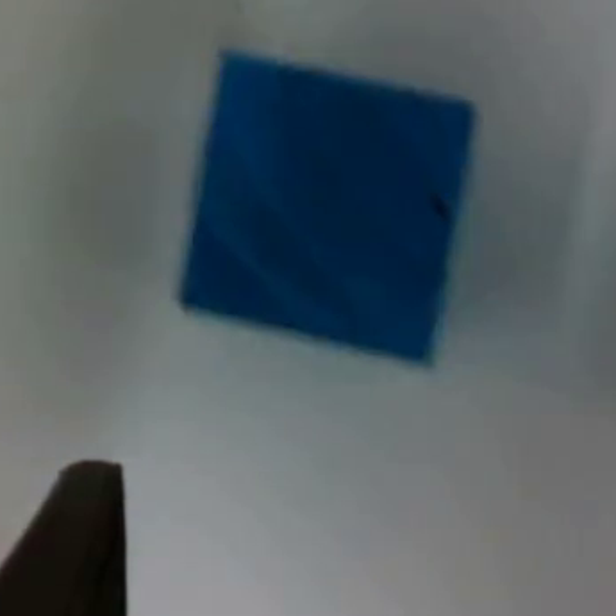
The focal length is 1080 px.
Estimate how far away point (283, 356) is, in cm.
25.3
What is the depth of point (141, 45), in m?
0.26
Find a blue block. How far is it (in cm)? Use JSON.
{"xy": [331, 188], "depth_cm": 20.6}
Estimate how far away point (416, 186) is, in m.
0.20
